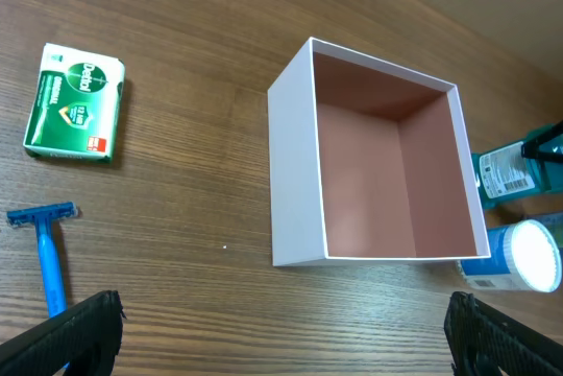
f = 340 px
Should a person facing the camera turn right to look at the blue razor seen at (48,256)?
Yes.
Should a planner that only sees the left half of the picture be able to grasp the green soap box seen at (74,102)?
Yes.
